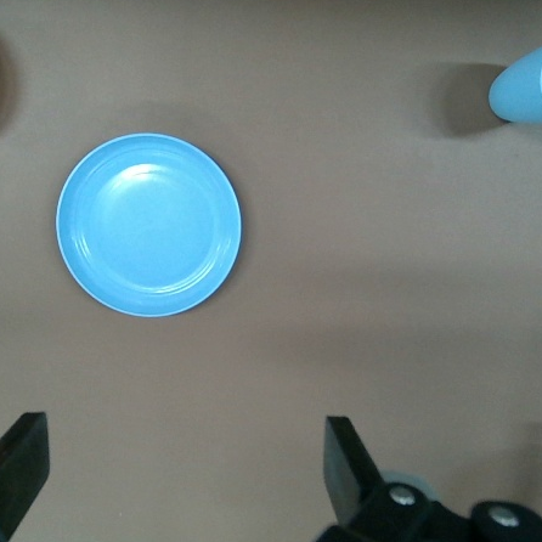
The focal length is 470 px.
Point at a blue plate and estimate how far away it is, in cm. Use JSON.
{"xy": [148, 224], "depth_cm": 52.3}
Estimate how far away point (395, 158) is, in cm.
51.6
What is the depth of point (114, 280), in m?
0.53
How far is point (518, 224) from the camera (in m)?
0.53
